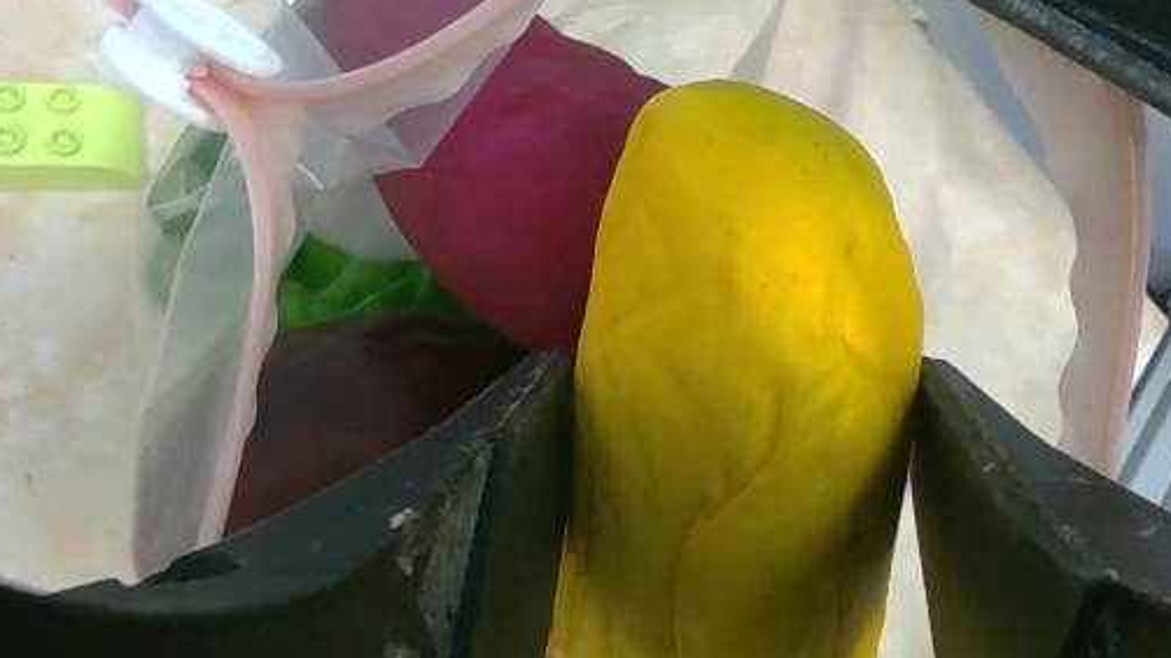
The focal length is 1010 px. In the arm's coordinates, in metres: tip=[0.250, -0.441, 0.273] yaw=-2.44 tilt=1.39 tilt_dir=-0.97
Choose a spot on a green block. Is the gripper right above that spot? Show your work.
Green block: at (61, 136)
Spot straight below the gripper: (734, 385)
Gap right in the picture ~ -0.140 m
Gap up in the picture ~ 0.143 m
Picture right, in the arm's axes = (cos(yaw), sin(yaw)) = (cos(-2.44), sin(-2.44)) = (-0.764, -0.645)
Picture up, in the arm's axes = (-sin(yaw), cos(yaw)) = (0.645, -0.764)
Move = gap right * picture right + gap up * picture up = -0.140 * (-0.764, -0.645) + 0.143 * (0.645, -0.764) = (0.199, -0.019) m
New position = tip + move = (0.250, -0.441) + (0.199, -0.019) = (0.449, -0.460) m
Length of the move = sqrt(0.199**2 + (-0.019)**2) = 0.200 m
Lined up (within 0.02 m)? 0.200 >= 0.02, so no
